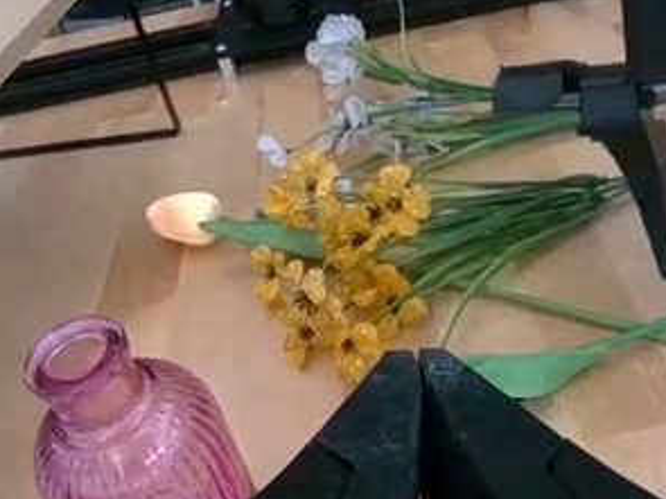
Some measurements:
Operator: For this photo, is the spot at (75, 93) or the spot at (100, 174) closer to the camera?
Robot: spot at (100, 174)
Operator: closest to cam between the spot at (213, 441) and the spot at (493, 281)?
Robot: spot at (213, 441)
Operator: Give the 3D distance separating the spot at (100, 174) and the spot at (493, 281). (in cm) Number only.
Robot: 31.7
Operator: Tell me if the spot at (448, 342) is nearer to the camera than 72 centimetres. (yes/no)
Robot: yes
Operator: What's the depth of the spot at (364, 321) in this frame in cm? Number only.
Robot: 36.1
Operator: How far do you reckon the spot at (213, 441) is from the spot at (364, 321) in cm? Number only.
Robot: 14.3
